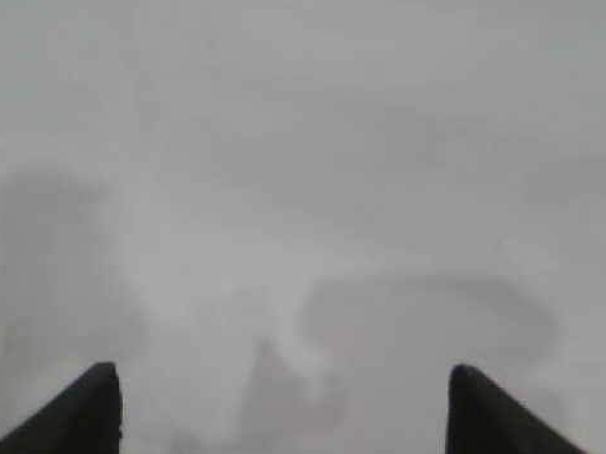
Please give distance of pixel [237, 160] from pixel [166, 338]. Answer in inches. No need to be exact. 3 in
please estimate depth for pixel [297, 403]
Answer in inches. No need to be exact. 9 in
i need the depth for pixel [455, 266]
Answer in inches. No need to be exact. 9 in
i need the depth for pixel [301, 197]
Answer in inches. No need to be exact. 10 in
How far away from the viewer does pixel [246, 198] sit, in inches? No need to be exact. 10 in
